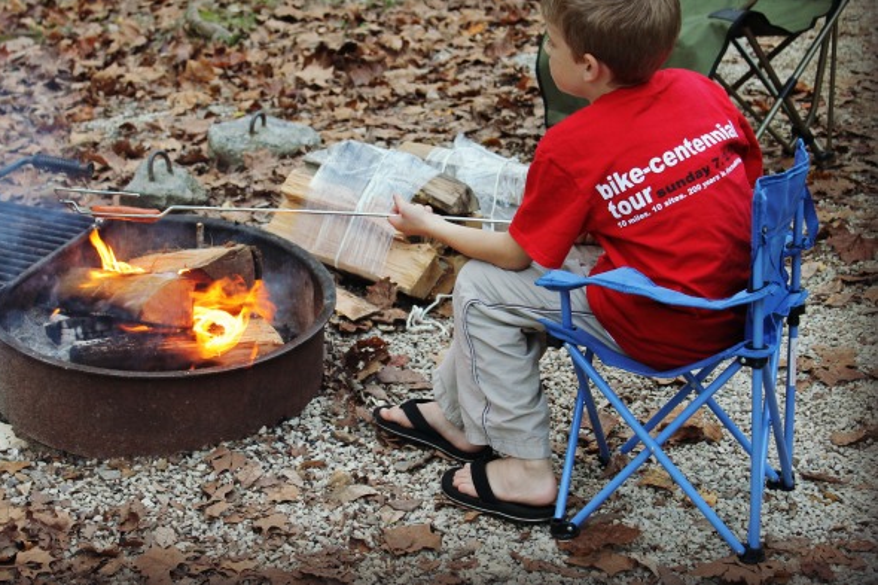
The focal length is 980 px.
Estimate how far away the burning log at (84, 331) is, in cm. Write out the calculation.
Edge pixels: (44, 329), (115, 329)
Actual span ≈ 25.4 cm
Span in the image = 115 − 44 = 71 px
Distance = focal length × actual span / span in the image = 980 × 25.4 / 71 = 350.6 cm
